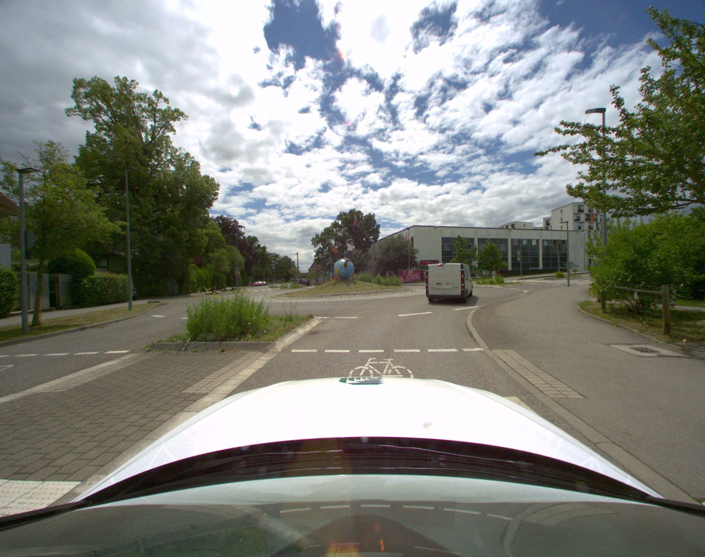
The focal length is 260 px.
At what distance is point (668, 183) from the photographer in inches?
234

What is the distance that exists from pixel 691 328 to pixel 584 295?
795 cm

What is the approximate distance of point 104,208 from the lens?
1147 centimetres

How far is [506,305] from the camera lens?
10308 mm

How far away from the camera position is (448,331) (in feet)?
22.2

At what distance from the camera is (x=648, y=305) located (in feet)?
26.0

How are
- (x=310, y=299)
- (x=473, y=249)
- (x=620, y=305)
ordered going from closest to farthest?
(x=620, y=305) → (x=310, y=299) → (x=473, y=249)

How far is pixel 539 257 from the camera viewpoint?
55636 millimetres

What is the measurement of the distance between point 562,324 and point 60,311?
77.6ft

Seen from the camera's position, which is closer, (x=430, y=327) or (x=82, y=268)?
(x=430, y=327)

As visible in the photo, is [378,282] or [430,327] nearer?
[430,327]

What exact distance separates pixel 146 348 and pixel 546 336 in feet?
29.0

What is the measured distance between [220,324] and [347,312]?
5.41 meters

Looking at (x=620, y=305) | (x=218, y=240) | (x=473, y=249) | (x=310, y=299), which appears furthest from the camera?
(x=218, y=240)

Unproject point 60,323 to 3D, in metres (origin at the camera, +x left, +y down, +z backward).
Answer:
(11.61, 1.78, -10.31)

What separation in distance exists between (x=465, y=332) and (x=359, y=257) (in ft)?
137

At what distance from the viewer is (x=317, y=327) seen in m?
7.96

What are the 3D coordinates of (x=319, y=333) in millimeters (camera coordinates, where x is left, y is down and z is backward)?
(1008, 1492, -7076)

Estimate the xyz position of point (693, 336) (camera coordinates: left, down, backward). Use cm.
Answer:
(-663, 116, -520)

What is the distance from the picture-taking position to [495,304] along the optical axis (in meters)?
10.9

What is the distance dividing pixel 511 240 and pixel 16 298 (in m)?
63.2

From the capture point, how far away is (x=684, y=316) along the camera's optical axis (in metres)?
6.57

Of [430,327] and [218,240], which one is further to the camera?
[218,240]
